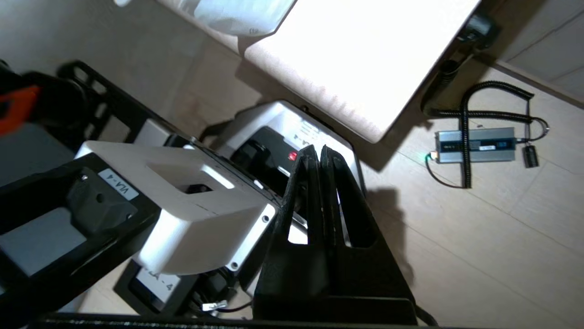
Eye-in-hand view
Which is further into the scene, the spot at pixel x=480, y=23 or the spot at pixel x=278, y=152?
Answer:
The spot at pixel x=278, y=152
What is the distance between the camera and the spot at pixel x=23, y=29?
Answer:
~56.3 in
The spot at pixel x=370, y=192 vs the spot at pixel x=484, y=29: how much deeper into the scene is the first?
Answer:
~29.9 in
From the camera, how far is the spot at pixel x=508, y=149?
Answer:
~36.4 in
